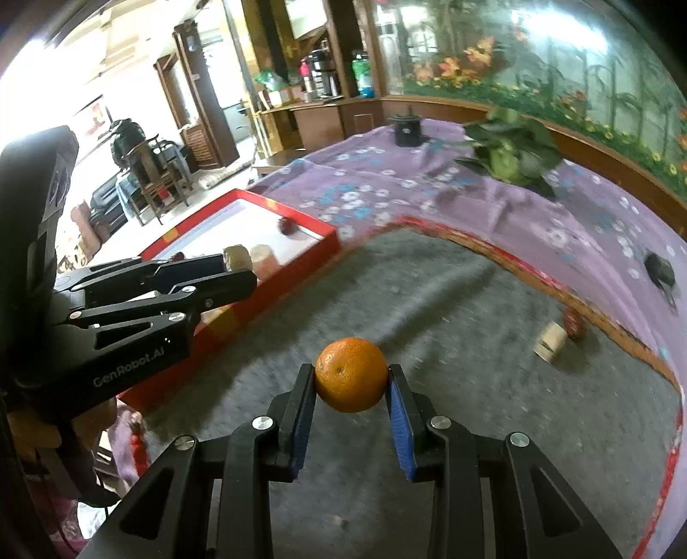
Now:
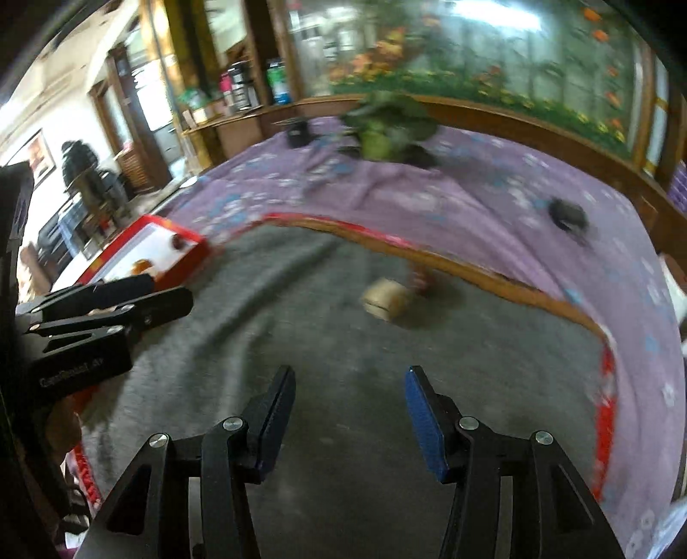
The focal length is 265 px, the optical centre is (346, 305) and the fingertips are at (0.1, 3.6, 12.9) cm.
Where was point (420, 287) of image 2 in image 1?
[573, 332]
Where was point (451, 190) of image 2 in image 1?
[575, 229]
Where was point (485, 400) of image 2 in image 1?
[608, 442]
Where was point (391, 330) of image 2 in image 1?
[551, 372]
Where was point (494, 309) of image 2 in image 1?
[619, 361]
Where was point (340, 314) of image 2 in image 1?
[506, 348]
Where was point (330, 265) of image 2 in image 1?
[490, 293]
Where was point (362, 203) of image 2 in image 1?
[499, 226]
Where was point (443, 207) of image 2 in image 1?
[573, 246]
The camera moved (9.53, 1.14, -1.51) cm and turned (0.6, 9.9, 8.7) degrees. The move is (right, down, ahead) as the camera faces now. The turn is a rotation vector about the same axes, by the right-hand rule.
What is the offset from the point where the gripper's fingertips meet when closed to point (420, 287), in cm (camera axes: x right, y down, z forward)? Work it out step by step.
In image 1: (573, 332)
Lens distortion: too large to triangulate
Depth by eye ≈ 18.9 cm
Right of the camera ≈ 5.4 cm
Down from the camera ≈ -1.4 cm
From the fingertips = (right, down, depth) − fingertips = (5.4, -1.4, 18.9) − (0.1, 3.6, 12.9) = (5.3, -5.0, 6.0) cm
If I closed now, would that point be between the fingertips? no
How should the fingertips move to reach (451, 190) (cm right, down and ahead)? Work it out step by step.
In image 1: (575, 229)
Lens distortion: too large to triangulate
Depth by eye ≈ 27.9 cm
Right of the camera ≈ 12.5 cm
Down from the camera ≈ -13.9 cm
From the fingertips = (right, down, depth) − fingertips = (12.5, -13.9, 27.9) − (0.1, 3.6, 12.9) = (12.4, -17.5, 15.0) cm
If I closed now, would that point be between the fingertips? no
